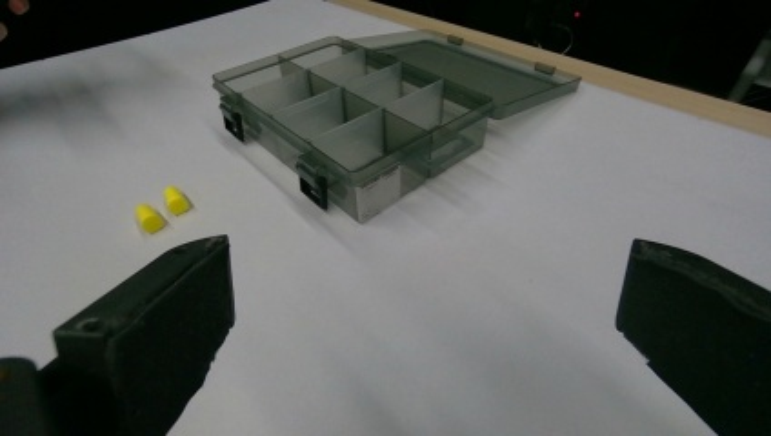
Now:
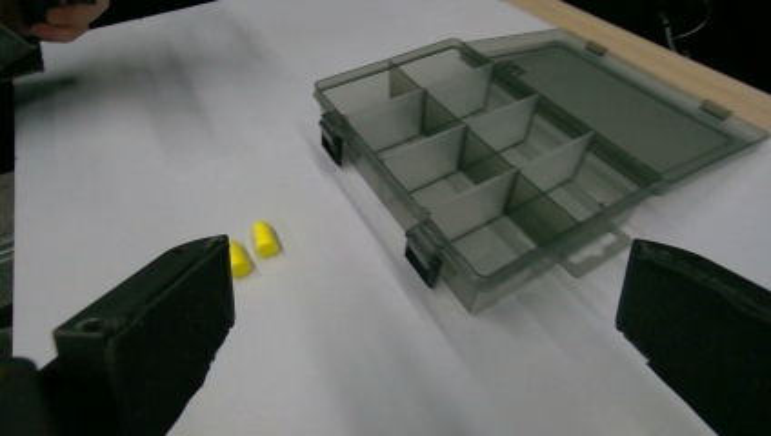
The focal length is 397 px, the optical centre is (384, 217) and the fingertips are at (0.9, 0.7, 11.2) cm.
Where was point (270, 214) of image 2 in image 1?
[180, 183]
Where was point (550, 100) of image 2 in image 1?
[410, 65]
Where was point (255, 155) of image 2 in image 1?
[164, 145]
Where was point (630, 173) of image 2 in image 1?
[471, 103]
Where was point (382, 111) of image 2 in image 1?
[274, 88]
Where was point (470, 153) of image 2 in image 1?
[351, 110]
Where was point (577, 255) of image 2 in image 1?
[431, 155]
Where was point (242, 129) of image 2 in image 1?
[151, 128]
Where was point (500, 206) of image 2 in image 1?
[380, 146]
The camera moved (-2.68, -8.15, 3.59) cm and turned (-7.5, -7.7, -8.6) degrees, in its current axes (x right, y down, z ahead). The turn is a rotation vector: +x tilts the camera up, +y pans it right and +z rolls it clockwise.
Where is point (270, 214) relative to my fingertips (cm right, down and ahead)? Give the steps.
Same point in image 1: (180, 183)
Lens distortion: small
Corrected for the turn = (180, 183) rotated by (7.5, 7.7, 8.6) degrees = (250, 108)
Shift in y = 108 − 214 = -106 px
Pixels from centre = 108 − 217 = -109 px
Depth = (focal length × move down − pixels from centre × move ahead) / shift = (397 × (-8.15) − (-109) × 3.59) / (-106) = (-3235.55 − (-391.31)) / (-106) = -2844.24 / (-106) = 26.8 cm
Right of the camera = (x − centre x) × depth / focal length = (270 − 384) × 26.8 / 397 = -7.7 cm
Down from the camera = (y − centre y) × depth / focal length = (214 − 217) × 26.8 / 397 = -0.2 cm
Offset = (right, down, depth) − fingertips = (-7.7, -0.2, 26.8) − (0.9, 0.7, 11.2) = (-8.6, -0.9, 15.6) cm
Is that point where the fingertips would close? no
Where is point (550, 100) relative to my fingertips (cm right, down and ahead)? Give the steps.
Same point in image 1: (410, 65)
Lens distortion: small
Corrected for the turn = (410, 65) rotated by (7.5, 7.7, 8.6) degrees = (496, 8)
Shift in y = 8 − 100 = -92 px
Pixels from centre = 8 − 217 = -209 px
Depth = (focal length × move down − pixels from centre × move ahead) / shift = (397 × (-8.15) − (-209) × 3.59) / (-92) = (-3235.55 − (-750.31)) / (-92) = -2485.24 / (-92) = 27.0 cm
Right of the camera = (x − centre x) × depth / focal length = (550 − 384) × 27.0 / 397 = 11.3 cm
Down from the camera = (y − centre y) × depth / focal length = (100 − 217) × 27.0 / 397 = -8.0 cm
Offset = (right, down, depth) − fingertips = (11.3, -8.0, 27.0) − (0.9, 0.7, 11.2) = (10.4, -8.7, 15.8) cm
Is that point where the fingertips would close? no
